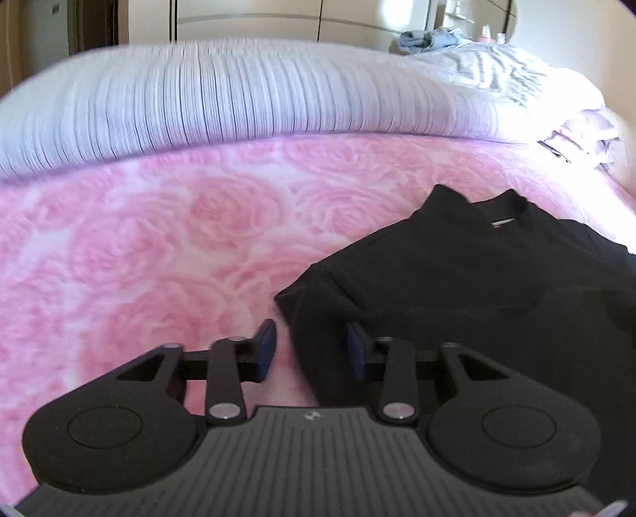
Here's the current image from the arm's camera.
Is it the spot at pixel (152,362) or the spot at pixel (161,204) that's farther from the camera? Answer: spot at pixel (161,204)
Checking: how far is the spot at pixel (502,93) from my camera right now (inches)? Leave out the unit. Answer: 24.7
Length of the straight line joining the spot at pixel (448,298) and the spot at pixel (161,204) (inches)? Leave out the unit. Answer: 10.8
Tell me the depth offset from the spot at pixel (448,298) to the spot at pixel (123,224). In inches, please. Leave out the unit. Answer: 1.5
